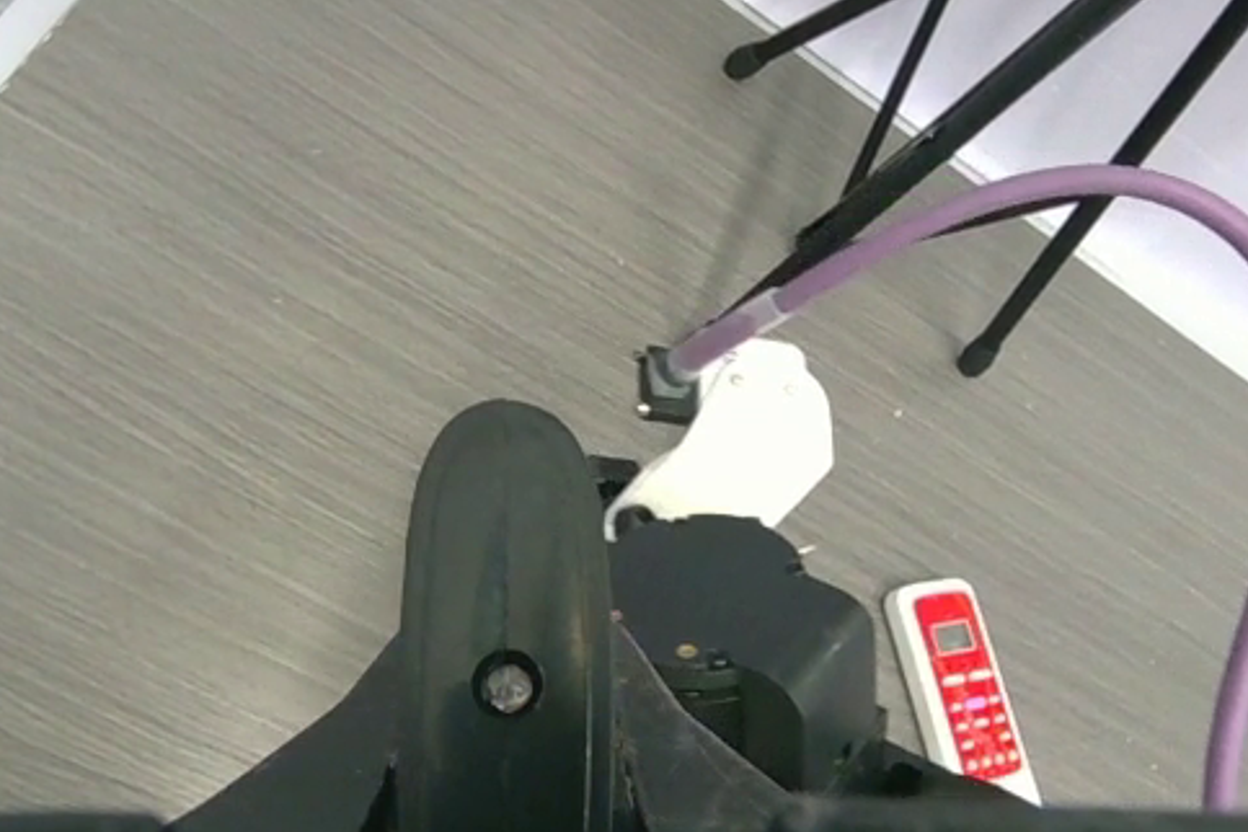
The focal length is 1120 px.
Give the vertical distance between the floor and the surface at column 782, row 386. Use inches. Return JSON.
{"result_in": 7}

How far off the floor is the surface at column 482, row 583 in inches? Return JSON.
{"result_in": 14}

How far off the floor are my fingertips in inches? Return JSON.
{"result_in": 12}

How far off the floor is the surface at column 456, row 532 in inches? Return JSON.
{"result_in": 14}

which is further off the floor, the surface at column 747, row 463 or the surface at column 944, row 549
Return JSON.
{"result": "surface at column 747, row 463"}

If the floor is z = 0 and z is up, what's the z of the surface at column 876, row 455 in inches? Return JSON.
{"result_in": 0}

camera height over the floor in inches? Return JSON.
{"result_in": 17}

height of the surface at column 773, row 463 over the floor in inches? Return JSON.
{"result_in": 7}

